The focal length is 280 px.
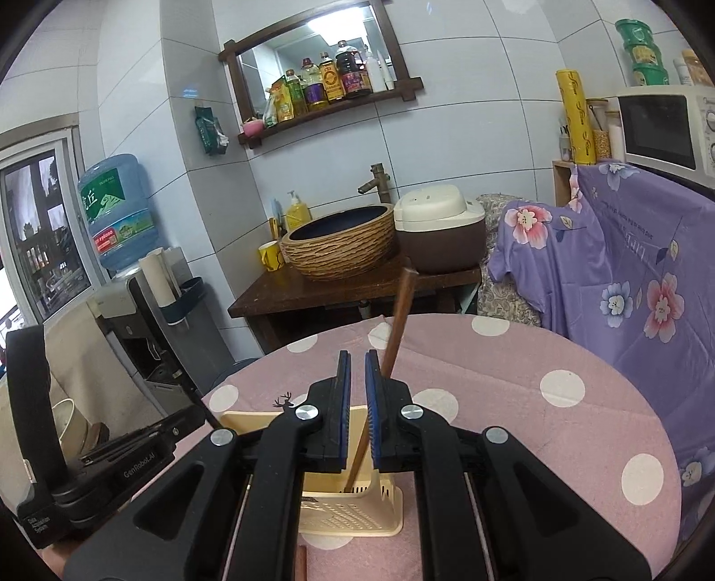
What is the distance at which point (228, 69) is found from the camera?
83.9cm

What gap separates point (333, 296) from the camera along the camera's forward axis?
75.9 cm

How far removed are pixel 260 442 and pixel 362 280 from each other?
0.702 metres

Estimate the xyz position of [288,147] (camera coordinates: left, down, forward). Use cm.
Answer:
(28.6, -59.4, 101.2)

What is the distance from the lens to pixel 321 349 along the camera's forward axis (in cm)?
52.3

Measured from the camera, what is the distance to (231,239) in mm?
930

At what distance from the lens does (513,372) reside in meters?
0.340

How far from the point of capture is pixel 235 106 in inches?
36.82

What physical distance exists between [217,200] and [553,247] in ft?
3.466

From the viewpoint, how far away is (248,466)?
0.208 feet

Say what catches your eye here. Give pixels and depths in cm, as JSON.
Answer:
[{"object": "holder", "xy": [353, 514], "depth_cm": 15.4}]

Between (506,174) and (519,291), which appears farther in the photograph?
(506,174)

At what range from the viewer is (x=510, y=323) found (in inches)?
17.01

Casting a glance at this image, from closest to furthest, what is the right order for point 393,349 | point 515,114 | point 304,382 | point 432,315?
point 393,349 → point 304,382 → point 432,315 → point 515,114

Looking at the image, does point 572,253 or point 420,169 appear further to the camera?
point 420,169

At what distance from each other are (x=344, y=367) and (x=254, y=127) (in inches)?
44.13

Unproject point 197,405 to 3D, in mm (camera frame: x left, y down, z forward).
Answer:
(125, 90, 176)

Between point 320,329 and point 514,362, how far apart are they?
81.0cm
